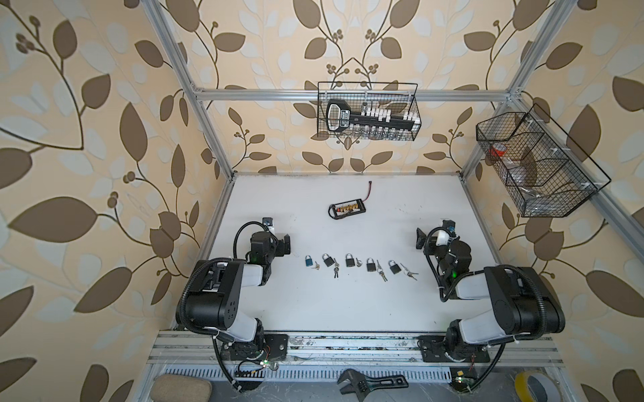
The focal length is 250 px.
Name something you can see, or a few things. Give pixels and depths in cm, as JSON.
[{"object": "black padlock near open shackle", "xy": [350, 262], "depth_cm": 93.5}, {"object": "black padlock", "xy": [371, 266], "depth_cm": 92.1}, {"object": "black padlock", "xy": [395, 268], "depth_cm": 91.9}, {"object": "black socket tool set", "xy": [339, 117], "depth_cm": 86.4}, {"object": "red black lead wire", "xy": [370, 182], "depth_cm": 119.4}, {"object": "black adjustable wrench", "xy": [360, 386], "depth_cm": 68.2}]
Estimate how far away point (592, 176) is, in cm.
64.5
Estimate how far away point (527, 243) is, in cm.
87.6
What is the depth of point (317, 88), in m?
0.91
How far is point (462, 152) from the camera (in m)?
1.17
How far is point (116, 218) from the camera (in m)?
0.63
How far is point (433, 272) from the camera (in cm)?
73.1
